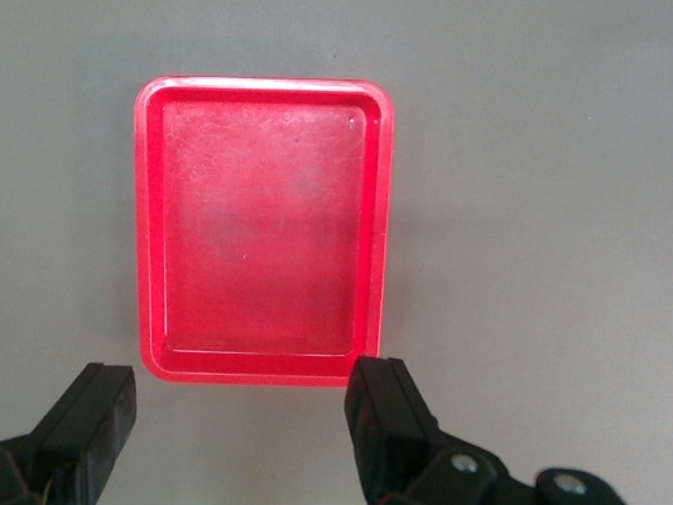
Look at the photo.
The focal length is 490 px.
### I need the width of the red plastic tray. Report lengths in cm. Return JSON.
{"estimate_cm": 26}

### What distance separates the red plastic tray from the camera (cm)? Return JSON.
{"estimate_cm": 54}

